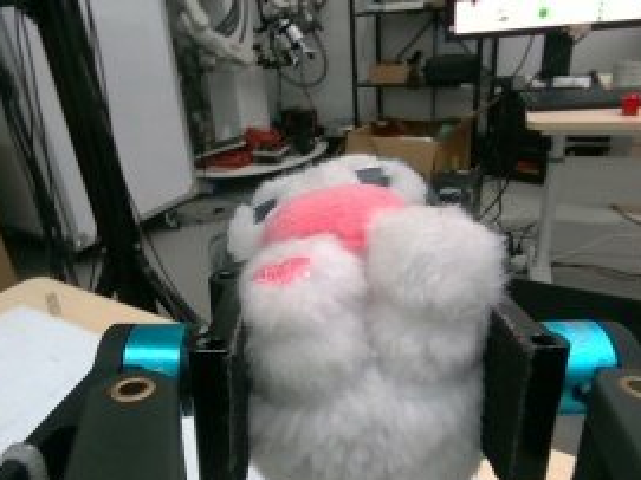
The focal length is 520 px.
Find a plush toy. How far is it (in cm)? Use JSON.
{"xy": [372, 284], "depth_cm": 8.2}
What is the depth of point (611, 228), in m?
2.086
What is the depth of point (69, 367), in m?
0.479
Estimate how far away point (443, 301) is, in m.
0.078
